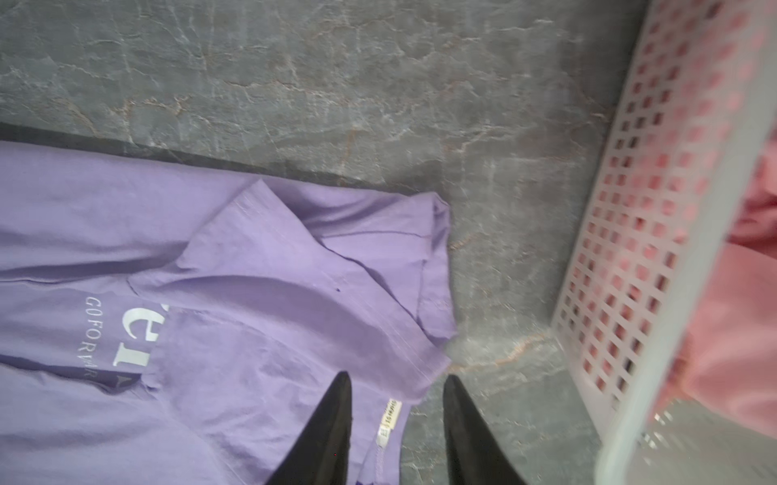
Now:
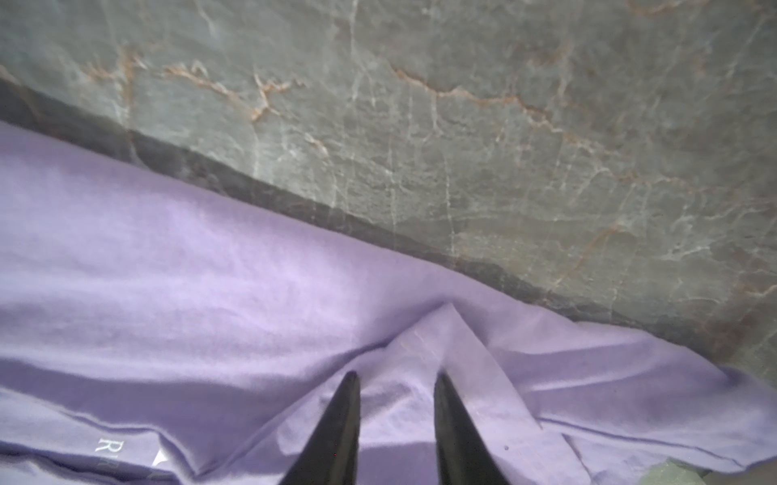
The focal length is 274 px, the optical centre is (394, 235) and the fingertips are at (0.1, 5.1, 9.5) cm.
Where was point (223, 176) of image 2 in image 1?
[168, 143]
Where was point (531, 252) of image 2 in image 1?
[320, 151]
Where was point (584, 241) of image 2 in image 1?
[343, 139]
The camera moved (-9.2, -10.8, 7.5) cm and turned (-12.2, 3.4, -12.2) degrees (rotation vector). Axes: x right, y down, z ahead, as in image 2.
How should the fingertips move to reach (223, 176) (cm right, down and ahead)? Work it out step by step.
In image 1: (168, 143)
Lens distortion: small
With the camera's turn undone = (168, 143) rotated by (12.2, -3.4, 12.2) degrees = (144, 5)
Shift in y = 5 − 176 = -171 px
Pixels from centre = 5 − 235 = -230 px
Depth = (focal length × move down − pixels from centre × move ahead) ÷ shift = (274 × (-10.8) − (-230) × 7.5) ÷ (-171) = (-2959.2 − (-1725)) ÷ (-171) = -1234.2 ÷ (-171) = 7.2 cm
Right of the camera = (x − centre x) × depth ÷ focal length = (223 − 394) × 7.2 ÷ 274 = -4.5 cm
Down from the camera = (y − centre y) × depth ÷ focal length = (176 − 235) × 7.2 ÷ 274 = -1.6 cm
From the fingertips = (right, down, depth) − fingertips = (-4.5, -1.6, 7.2) − (0.1, 5.1, 9.5) = (-4.6, -6.7, -2.3) cm
Would closing now pinch that exact spot? no
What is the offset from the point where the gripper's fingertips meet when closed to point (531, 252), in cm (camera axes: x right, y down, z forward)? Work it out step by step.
In image 1: (320, 151)
Lens distortion: small
With the camera's turn undone = (320, 151) rotated by (12.2, -3.4, 12.2) degrees = (322, 62)
Shift in x = 322 − 531 = -209 px
Pixels from centre = 322 − 394 = -72 px
Depth = (focal length × move right − pixels from centre × move ahead) ÷ shift = (274 × (-9.2) − (-72) × 7.5) ÷ (-209) = (-2520.8 − (-540)) ÷ (-209) = -1980.8 ÷ (-209) = 9.5 cm
Right of the camera = (x − centre x) × depth ÷ focal length = (531 − 394) × 9.5 ÷ 274 = 4.8 cm
Down from the camera = (y − centre y) × depth ÷ focal length = (252 − 235) × 9.5 ÷ 274 = 0.6 cm
From the fingertips = (right, down, depth) − fingertips = (4.8, 0.6, 9.5) − (0.1, 5.1, 9.5) = (4.7, -4.5, 0.0) cm
Would closing now pinch that exact spot? no
